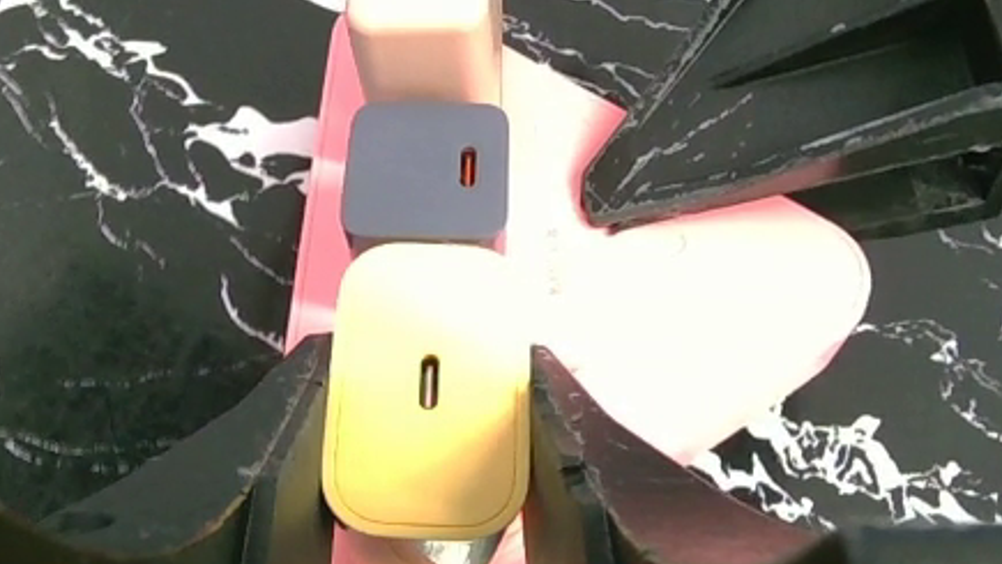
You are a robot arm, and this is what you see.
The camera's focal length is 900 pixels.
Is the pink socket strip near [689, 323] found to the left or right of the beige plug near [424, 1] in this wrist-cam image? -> right
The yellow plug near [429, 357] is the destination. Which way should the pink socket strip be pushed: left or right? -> left
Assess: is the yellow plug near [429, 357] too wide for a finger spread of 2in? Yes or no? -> no
